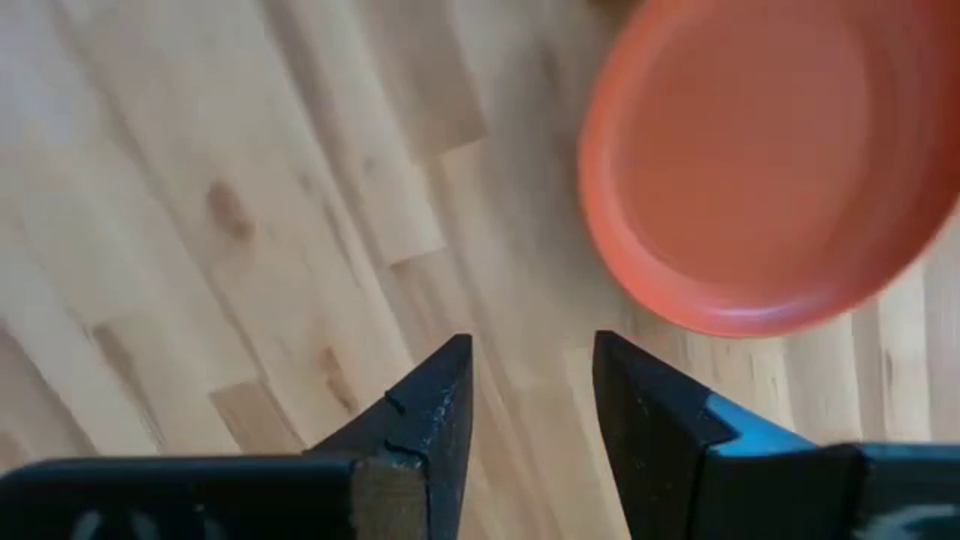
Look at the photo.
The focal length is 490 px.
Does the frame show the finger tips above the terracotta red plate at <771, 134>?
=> No.
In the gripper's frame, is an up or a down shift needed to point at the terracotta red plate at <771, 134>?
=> It's up in the gripper's frame.
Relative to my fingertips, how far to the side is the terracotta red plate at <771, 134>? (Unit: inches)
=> Close to 5.4 in to the right.
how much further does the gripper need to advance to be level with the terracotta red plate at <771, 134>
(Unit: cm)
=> Still 16.7 cm.
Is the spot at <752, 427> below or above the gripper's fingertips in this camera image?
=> In the camera image, the spot at <752, 427> is below the gripper's fingertips.
